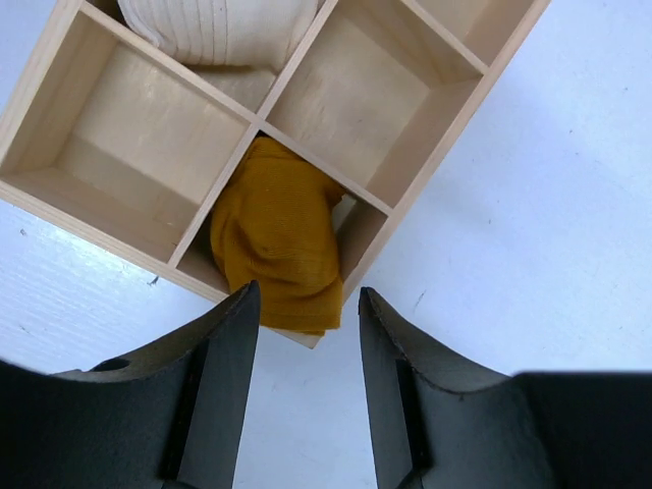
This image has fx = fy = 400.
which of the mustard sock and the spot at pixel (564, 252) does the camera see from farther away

The spot at pixel (564, 252) is farther.

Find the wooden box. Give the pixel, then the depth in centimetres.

(132, 128), 20.4 centimetres

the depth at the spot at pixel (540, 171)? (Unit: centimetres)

25.7 centimetres.

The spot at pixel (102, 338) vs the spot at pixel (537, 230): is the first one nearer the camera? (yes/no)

yes

